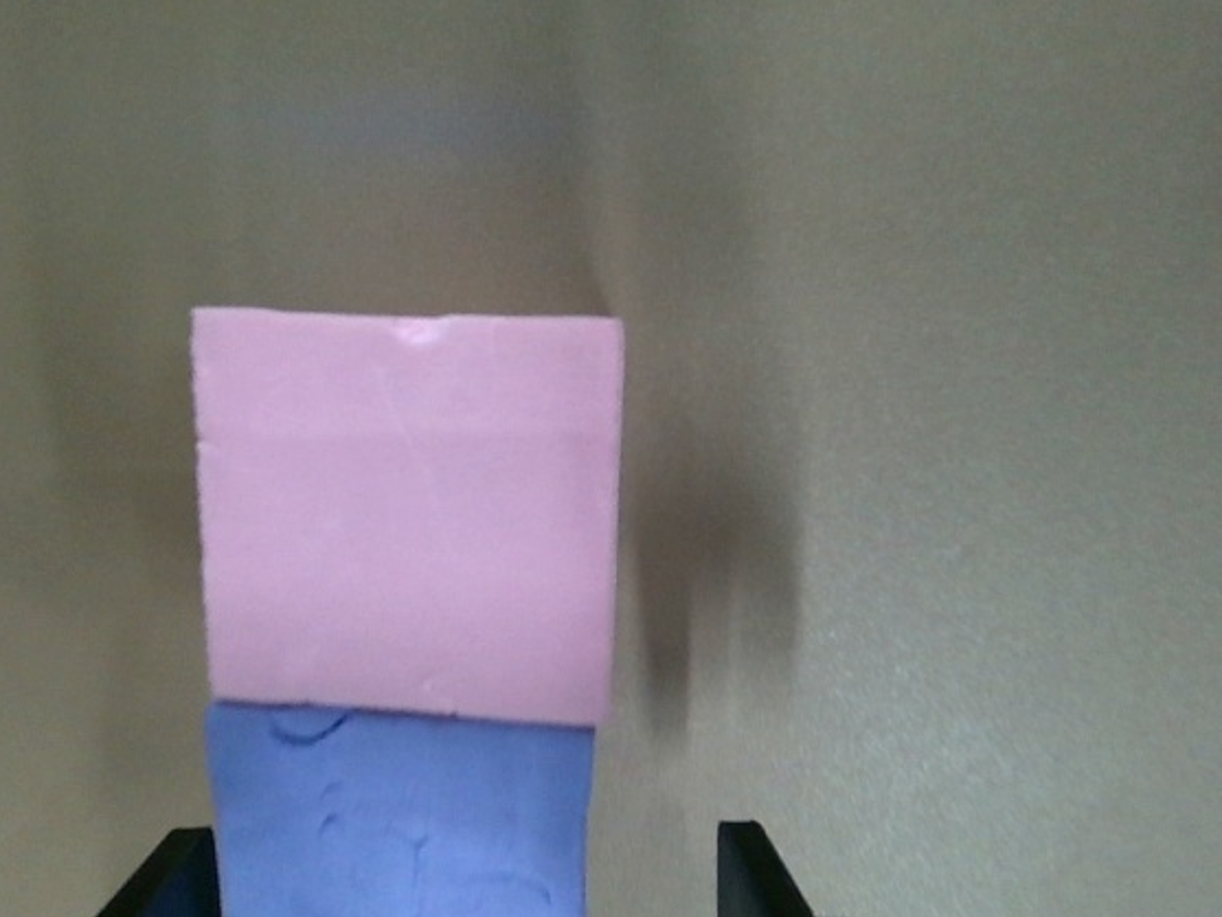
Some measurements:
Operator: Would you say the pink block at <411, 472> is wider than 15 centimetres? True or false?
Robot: False
